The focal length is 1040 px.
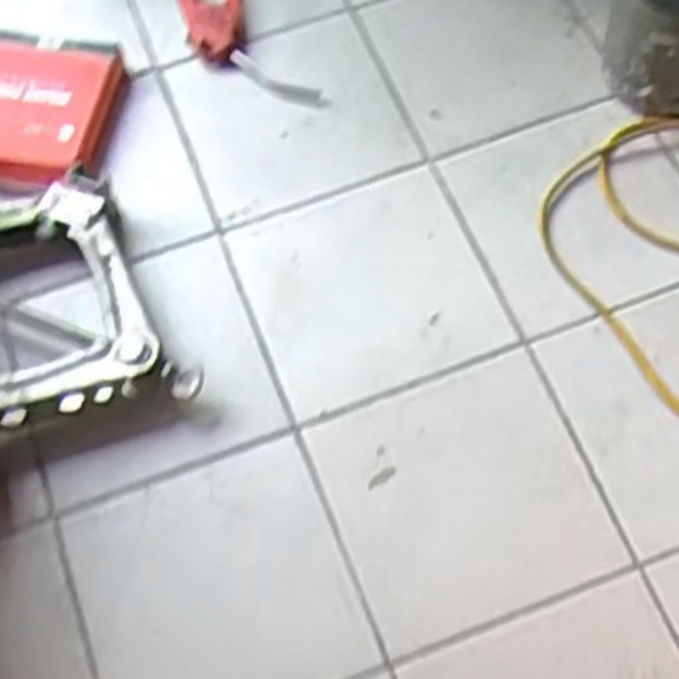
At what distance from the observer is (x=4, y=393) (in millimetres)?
775

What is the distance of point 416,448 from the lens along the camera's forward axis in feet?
2.620

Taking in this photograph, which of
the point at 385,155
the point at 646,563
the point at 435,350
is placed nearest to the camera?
the point at 646,563

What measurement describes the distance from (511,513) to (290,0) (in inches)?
21.12

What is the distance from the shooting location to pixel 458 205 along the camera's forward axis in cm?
89.0

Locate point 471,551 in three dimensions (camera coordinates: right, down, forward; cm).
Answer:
(9.8, 15.7, 76.7)

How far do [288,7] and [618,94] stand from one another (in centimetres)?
32.3

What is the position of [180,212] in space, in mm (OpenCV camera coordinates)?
(-136, -109, 905)

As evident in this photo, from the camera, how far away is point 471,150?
3.029ft

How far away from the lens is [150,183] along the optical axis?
0.911 m

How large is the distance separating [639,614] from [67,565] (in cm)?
41.9

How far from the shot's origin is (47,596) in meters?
0.766

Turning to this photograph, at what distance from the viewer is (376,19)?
0.967 meters

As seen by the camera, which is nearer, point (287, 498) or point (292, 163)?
point (287, 498)

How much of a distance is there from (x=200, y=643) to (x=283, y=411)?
18.5cm

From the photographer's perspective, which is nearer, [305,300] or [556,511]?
[556,511]

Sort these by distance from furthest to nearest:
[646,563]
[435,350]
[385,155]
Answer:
[385,155]
[435,350]
[646,563]

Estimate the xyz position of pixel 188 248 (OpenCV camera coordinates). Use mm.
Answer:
(-127, -77, 891)

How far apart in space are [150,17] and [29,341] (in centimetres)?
32.8

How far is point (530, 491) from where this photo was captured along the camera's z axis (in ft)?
2.574

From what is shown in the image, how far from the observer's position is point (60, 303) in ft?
2.784

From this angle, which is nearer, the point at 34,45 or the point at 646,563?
the point at 646,563

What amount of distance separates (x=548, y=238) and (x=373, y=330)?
16.5 cm
